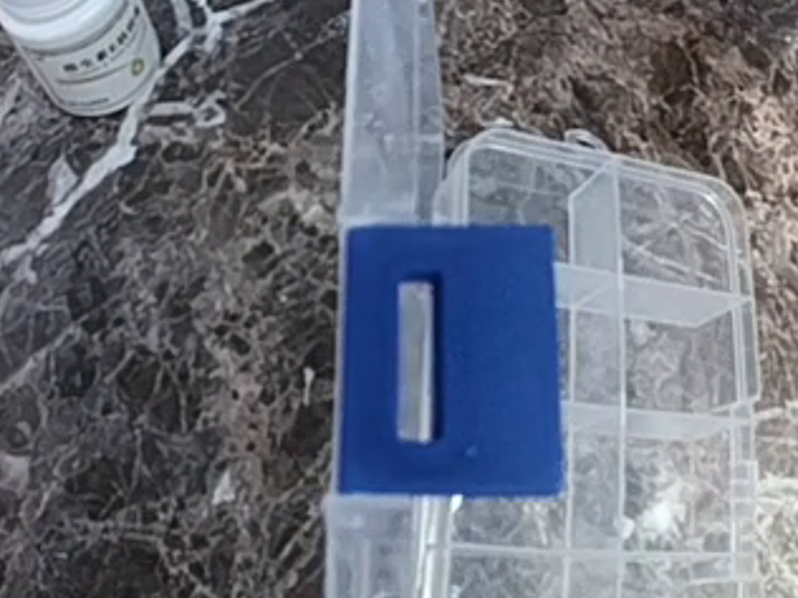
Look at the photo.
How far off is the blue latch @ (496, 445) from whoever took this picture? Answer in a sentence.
In this image, the depth of the blue latch @ (496, 445) is roughly 7.0 cm.

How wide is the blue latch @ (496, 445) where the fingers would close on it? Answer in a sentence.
The estimated width of the blue latch @ (496, 445) is 1.9 cm.

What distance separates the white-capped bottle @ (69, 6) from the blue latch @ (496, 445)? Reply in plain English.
Straight-line distance, the white-capped bottle @ (69, 6) to the blue latch @ (496, 445): 15.2 cm.

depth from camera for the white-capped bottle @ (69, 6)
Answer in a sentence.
The camera sees the white-capped bottle @ (69, 6) at a depth of 18.5 cm.

